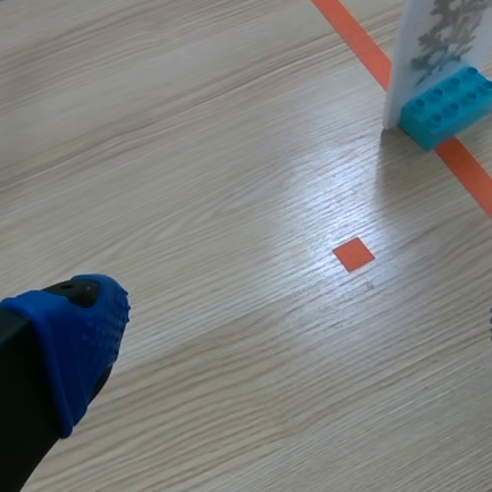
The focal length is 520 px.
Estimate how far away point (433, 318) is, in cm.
31.3
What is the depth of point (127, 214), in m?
0.364
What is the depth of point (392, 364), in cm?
30.3
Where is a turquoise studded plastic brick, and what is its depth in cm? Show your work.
Location: (466, 97)
Opposite edges: (409, 133), (490, 81)
Apparent size = sqrt((490 - 409)^2 + (133 - 81)^2) = 96 px
True size: about 6.7 cm
Depth = focal length * true size / apparent size = 520 * 6.7 / 96 = 36.3 cm
